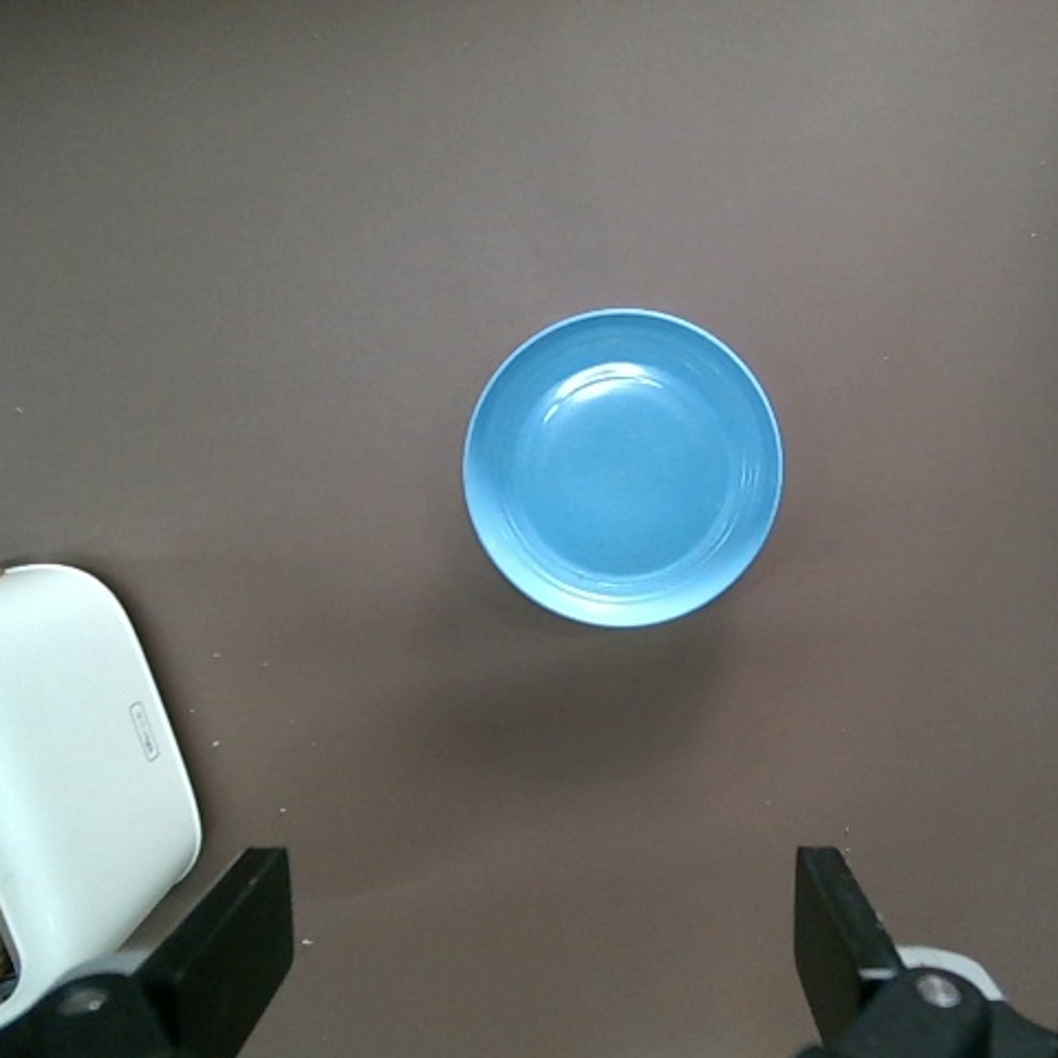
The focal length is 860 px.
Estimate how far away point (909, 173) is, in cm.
53.2
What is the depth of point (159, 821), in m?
0.523
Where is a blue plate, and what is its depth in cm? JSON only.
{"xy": [624, 466], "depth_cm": 55.1}
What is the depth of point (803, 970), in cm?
14.2
